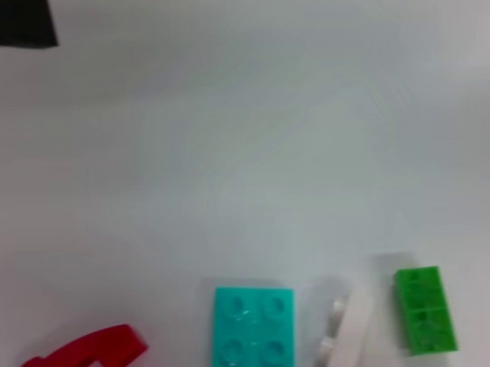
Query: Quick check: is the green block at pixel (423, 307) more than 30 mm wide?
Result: nope
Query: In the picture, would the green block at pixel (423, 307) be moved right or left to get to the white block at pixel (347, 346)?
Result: left
